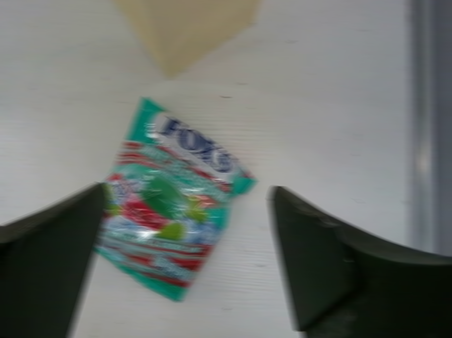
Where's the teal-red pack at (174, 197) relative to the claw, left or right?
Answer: left
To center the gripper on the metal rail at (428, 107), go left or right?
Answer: right
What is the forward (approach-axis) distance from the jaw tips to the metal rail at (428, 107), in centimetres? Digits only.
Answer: 16.1
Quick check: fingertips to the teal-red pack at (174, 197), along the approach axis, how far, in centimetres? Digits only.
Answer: 7.0
